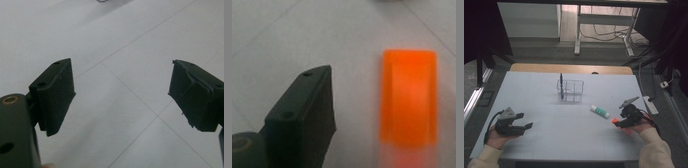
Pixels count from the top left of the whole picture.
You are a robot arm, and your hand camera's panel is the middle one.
<question>Which is at a greater distance from the camera, the orange plastic highlighter pen near 408,133 or the point at 410,8? Answer in a sentence.</question>
<answer>Of the pair the orange plastic highlighter pen near 408,133 and the point at 410,8, the one farther out is the point at 410,8.</answer>
<question>Can you tell if the point at 391,138 is closer to the camera than the point at 232,68? Yes or no?</question>
<answer>Yes.</answer>
<question>What is the depth value of the point at 452,154? Answer in a sentence.</question>
<answer>The camera is separated from the point at 452,154 by 0.132 m.</answer>
